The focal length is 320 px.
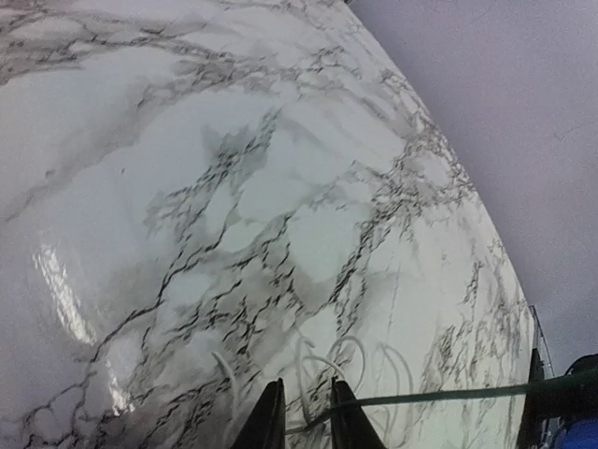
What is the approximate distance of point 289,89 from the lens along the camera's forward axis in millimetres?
228

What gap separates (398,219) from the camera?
0.823 ft

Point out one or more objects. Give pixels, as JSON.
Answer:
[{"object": "greenish cable", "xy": [448, 395]}]

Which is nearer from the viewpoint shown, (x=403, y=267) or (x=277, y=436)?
(x=277, y=436)

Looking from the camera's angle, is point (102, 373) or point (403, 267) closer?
point (102, 373)

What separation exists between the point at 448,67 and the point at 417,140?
225mm

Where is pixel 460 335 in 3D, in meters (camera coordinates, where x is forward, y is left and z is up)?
(0.250, -0.140, -0.094)

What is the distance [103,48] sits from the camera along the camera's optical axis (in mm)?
134

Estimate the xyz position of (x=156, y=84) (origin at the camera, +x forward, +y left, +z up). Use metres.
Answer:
(0.150, 0.083, 0.082)

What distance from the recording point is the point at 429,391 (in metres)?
0.193

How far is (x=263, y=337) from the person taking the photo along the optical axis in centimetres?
13.6

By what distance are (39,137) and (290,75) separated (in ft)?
0.636

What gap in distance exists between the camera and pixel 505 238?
495mm

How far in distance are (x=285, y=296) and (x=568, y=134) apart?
53.5 centimetres

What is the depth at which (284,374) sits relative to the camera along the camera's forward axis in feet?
0.439

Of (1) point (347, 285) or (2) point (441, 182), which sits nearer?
(1) point (347, 285)

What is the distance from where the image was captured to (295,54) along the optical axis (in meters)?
0.261

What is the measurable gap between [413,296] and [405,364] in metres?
0.054
